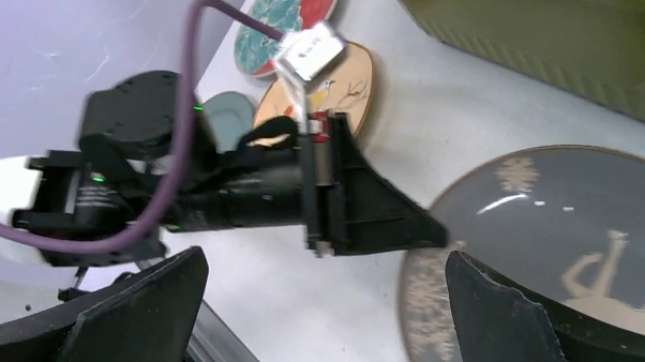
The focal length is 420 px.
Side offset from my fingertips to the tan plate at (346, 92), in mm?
right 8 mm
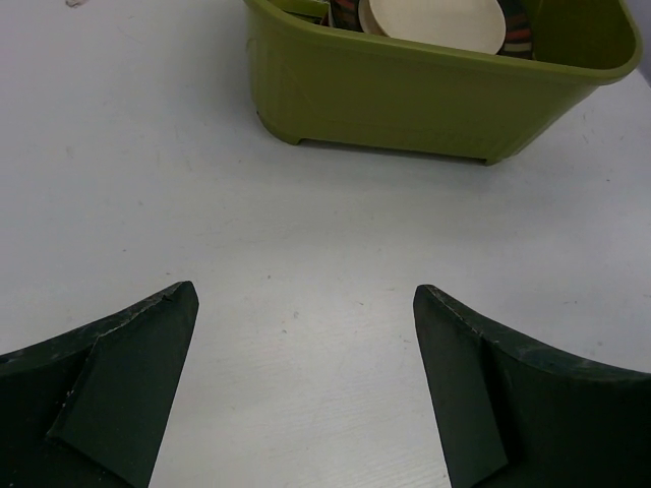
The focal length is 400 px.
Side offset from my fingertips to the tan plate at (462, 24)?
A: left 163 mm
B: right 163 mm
B
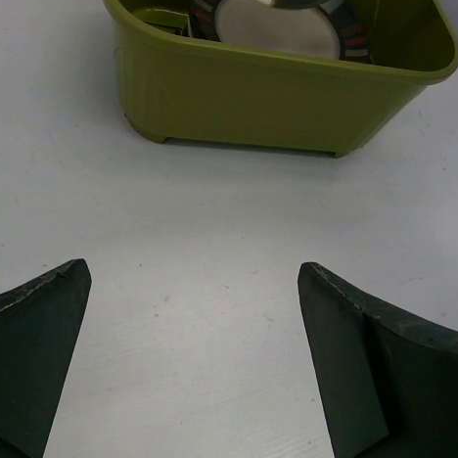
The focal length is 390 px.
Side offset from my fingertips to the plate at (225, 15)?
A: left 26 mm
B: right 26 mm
B
